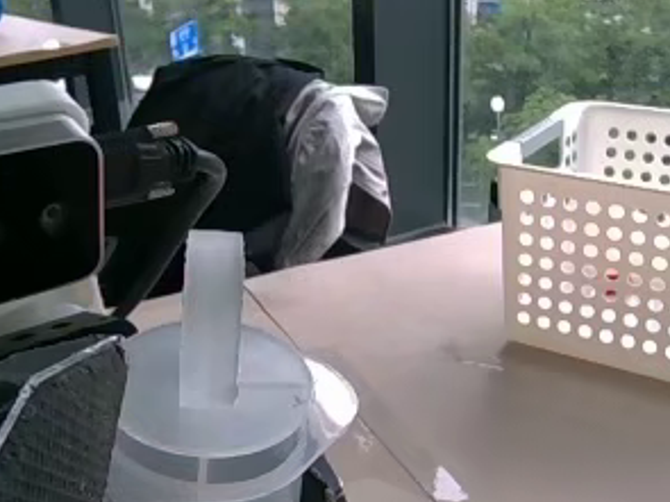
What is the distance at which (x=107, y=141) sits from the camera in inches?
8.51

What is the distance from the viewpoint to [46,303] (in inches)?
8.07

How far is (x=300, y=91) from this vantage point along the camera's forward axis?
3.923ft

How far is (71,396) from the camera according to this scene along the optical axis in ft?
0.279

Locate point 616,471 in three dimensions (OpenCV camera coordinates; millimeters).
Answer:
(149, 117, 469)

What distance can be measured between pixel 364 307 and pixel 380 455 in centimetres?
18.9

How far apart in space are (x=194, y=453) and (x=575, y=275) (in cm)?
40.9

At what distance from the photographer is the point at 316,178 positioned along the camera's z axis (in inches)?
44.94

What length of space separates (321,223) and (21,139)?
0.906m

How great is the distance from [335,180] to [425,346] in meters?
0.553

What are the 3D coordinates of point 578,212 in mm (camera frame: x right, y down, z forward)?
(143, -22, 537)

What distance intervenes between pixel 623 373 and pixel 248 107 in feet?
2.505

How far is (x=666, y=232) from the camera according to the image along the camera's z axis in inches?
20.13

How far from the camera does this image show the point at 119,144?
0.713 ft

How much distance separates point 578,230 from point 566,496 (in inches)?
6.51

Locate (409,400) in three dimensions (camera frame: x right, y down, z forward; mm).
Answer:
(45, 91, 540)

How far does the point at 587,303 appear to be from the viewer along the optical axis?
1.819 ft

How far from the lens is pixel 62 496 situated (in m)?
0.081
